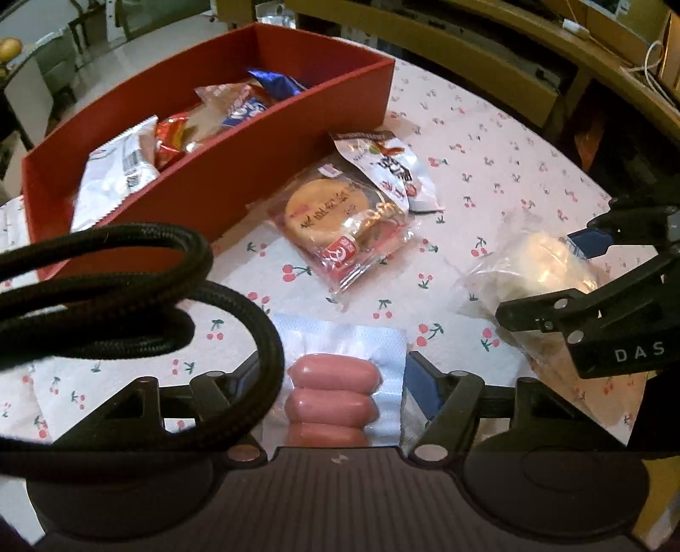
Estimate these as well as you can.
> Estimate depth: the point at (495,39).
Maybe 323 mm.
> How far does the camera sit from the point near (535,263)?
142 mm, roughly.
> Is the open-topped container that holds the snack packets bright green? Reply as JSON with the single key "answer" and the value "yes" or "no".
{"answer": "no"}
> How far does the red box near (213,187) lie from the point of view of this shot?
It's about 165 mm away.
> Where along the depth axis is the point at (519,461), counting from the camera?
About 50 mm from the camera.
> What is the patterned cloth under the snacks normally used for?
Covering a table
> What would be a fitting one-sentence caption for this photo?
Robot grippers reach over packaged snacks on a table with a cherry-patterned cloth.
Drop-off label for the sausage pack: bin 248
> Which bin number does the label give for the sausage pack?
Bin 248
